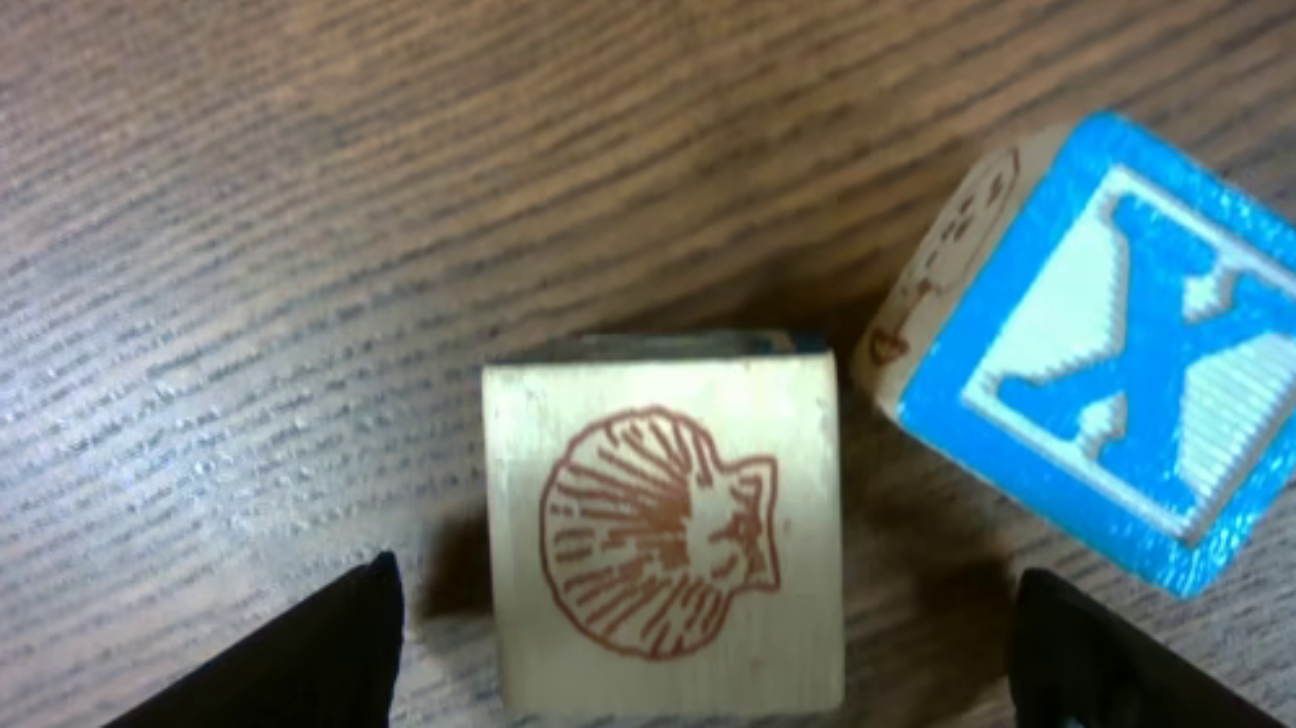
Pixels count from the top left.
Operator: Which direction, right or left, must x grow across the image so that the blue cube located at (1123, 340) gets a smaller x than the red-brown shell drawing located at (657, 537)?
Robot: left
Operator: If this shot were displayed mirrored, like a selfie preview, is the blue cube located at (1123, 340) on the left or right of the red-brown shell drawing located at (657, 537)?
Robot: left
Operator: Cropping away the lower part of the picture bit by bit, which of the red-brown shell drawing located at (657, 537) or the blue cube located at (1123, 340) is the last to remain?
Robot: the blue cube
